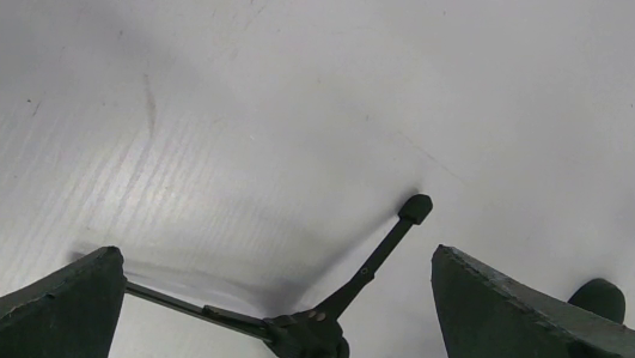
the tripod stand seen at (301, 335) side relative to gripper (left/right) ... Right
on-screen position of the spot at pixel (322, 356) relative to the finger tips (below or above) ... Below
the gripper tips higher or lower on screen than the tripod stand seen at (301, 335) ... Higher
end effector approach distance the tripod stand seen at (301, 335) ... 39 mm
